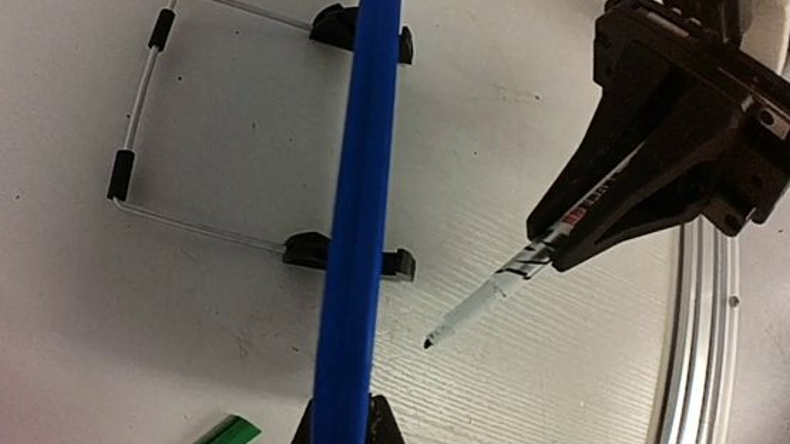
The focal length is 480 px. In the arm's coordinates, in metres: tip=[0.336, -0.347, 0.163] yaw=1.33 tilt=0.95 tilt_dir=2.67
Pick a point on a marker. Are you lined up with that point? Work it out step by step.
Marker: pixel (533, 259)
Where the gripper would land, going straight down: (261, 397)
Gap right in the image ≈ 0.071 m
Gap up in the image ≈ 0.044 m
Image right, in the arm's axes = (cos(yaw), sin(yaw)) = (cos(1.33), sin(1.33)) = (0.238, 0.971)
Image up, in the arm's axes = (-sin(yaw), cos(yaw)) = (-0.971, 0.238)
Move = gap right × image right + gap up × image up = 0.071 × (0.238, 0.971) + 0.044 × (-0.971, 0.238) = (-0.026, 0.079) m
Target = tip + move = (0.336, -0.347) + (-0.026, 0.079) = (0.310, -0.268) m
Length of the move = √((-0.026)² + 0.079²) = 0.083 m
Lined up (within 0.02 m)? 0.083 ≥ 0.02, so no
